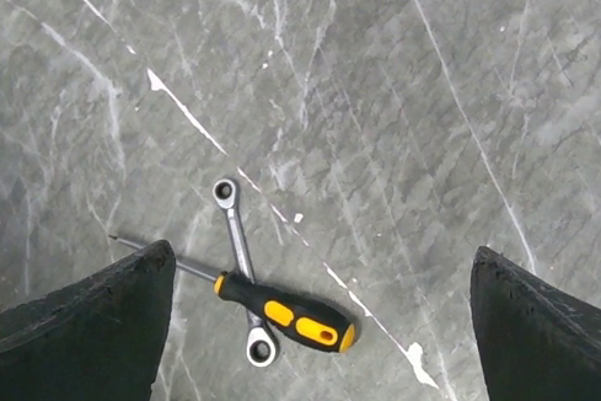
How far is it, along the gripper's heading, from the fingertips to the screwdriver located at (307, 320)?
[A] 48 millimeters
[B] 31 millimeters
[C] 75 millimeters
[D] 115 millimeters
C
Which way, and how far, should the hand shift sideways to be centered on the screwdriver located at (307, 320)?
19 millimeters left
